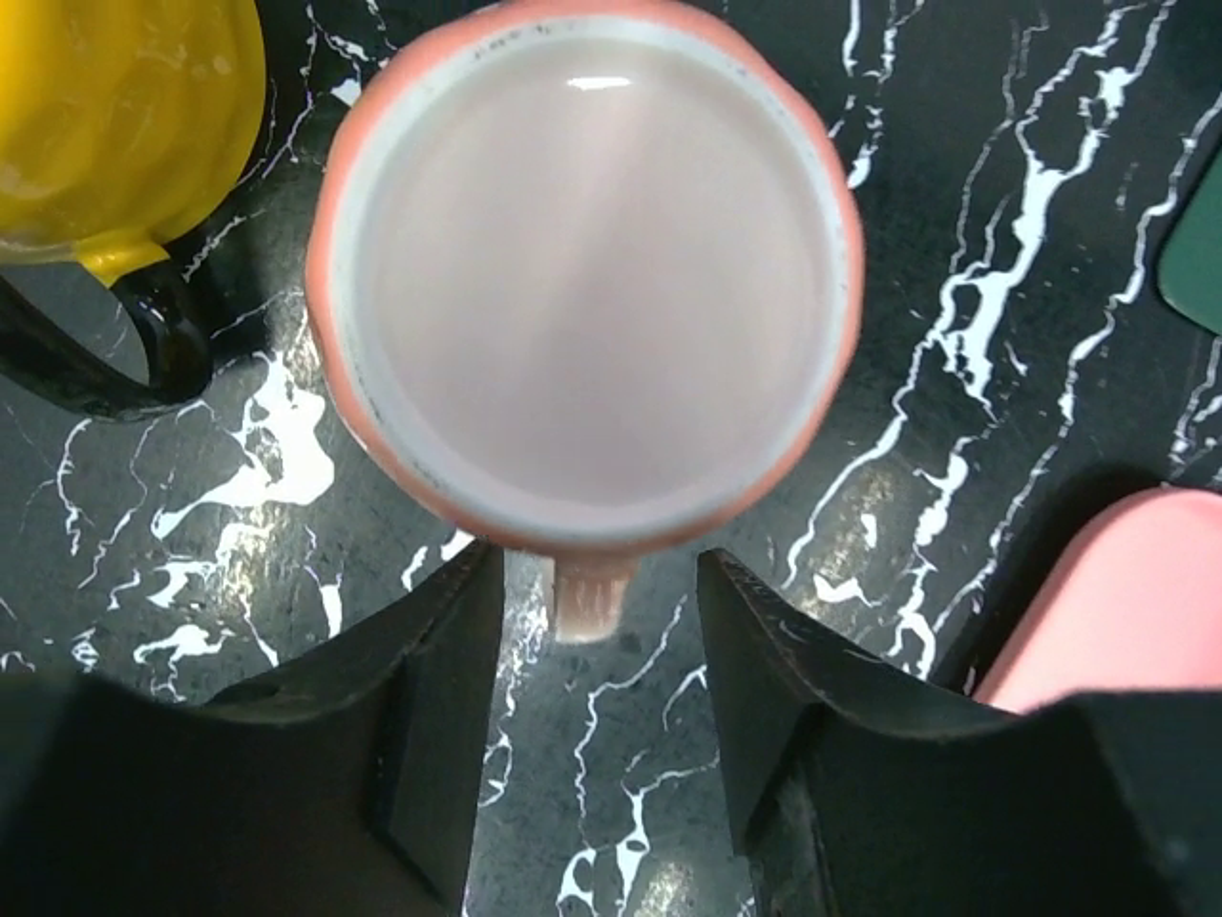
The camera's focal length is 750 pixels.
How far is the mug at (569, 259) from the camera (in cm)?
9.9
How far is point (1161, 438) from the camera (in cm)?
22.4
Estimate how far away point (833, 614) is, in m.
0.226
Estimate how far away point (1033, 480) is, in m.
0.222
